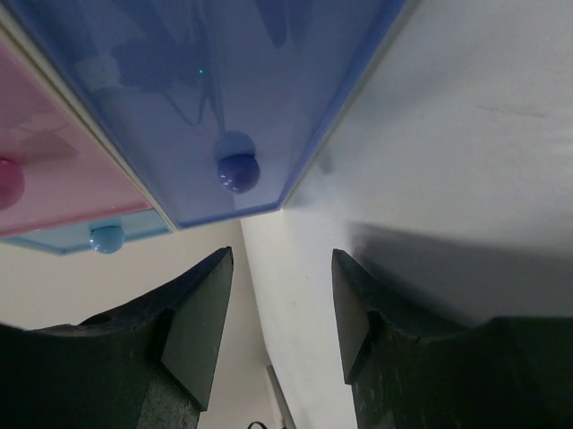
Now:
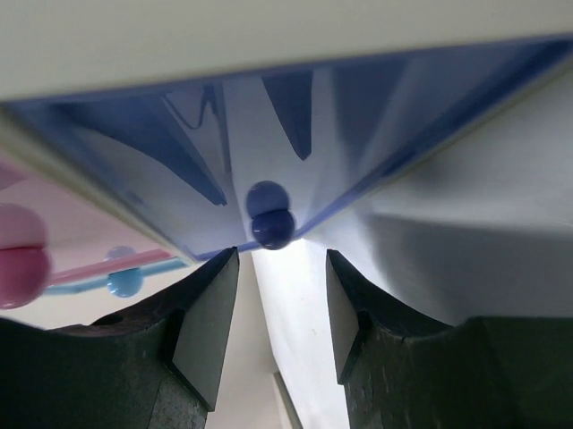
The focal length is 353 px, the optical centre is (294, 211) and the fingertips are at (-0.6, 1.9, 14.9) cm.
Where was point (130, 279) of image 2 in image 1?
[112, 237]
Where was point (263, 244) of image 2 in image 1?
[230, 188]
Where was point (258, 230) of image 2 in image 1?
[223, 175]
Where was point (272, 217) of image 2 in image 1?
[237, 162]
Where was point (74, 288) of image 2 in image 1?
[59, 249]
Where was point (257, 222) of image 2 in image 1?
[222, 166]
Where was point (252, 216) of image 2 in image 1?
[218, 161]
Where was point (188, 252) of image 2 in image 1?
[171, 216]
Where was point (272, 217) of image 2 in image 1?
[237, 162]
